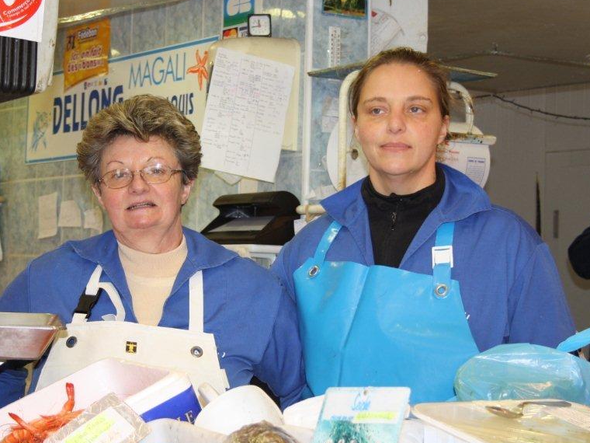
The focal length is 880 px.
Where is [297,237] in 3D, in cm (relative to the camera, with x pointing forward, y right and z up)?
(258, 1, -5)

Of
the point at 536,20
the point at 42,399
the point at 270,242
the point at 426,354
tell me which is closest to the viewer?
the point at 42,399

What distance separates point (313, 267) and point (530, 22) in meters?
3.83

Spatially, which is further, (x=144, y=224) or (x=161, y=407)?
(x=144, y=224)

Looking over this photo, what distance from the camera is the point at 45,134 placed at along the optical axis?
19.0 feet

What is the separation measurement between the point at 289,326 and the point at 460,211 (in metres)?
0.56

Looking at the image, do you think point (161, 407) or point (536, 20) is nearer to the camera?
point (161, 407)

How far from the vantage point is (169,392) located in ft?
5.29

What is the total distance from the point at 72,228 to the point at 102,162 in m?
3.32

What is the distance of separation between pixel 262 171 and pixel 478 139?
1008 millimetres

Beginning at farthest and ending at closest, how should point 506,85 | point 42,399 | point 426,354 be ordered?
point 506,85 → point 426,354 → point 42,399

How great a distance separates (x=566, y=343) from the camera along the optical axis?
1.85 metres

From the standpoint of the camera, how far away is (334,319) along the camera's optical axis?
2310 millimetres

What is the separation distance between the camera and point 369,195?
2.45 m

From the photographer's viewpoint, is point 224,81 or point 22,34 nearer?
point 22,34

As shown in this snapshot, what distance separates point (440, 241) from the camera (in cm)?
226

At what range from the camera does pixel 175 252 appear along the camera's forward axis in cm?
239

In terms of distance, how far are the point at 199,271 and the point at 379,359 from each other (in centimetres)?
52

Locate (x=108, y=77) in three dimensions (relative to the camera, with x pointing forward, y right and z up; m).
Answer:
(5.30, -1.14, 0.88)

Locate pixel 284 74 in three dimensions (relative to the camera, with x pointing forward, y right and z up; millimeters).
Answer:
(4142, -50, 696)

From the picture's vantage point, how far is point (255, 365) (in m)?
2.33

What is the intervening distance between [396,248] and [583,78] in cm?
611

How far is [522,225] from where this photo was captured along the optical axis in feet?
7.45
